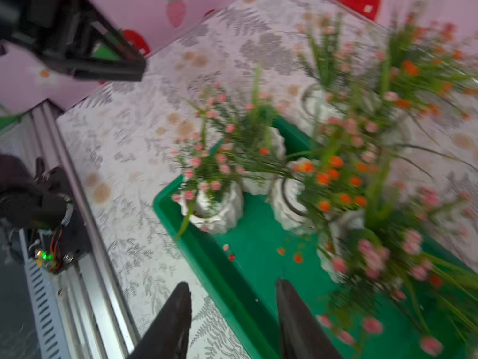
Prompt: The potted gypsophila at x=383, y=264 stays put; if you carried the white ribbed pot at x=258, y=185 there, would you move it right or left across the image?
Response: right

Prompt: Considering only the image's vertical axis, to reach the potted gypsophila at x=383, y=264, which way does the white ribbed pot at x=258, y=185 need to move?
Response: down

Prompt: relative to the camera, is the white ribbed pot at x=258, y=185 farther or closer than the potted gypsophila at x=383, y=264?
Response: farther

